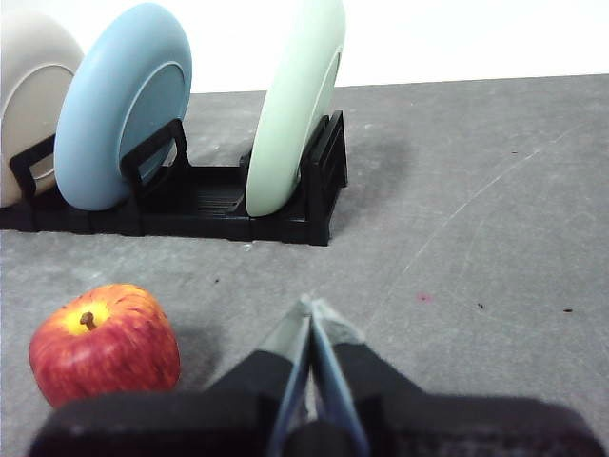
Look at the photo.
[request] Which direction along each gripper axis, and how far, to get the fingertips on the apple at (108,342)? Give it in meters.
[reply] left by 0.101 m / down by 0.058 m / forward by 0.064 m
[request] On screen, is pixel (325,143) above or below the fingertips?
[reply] above
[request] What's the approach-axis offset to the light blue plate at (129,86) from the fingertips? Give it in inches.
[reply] about 9.3 in
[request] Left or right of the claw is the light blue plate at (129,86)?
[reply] left
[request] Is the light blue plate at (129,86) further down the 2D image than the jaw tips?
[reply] no
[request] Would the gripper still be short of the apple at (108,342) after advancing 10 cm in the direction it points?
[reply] no
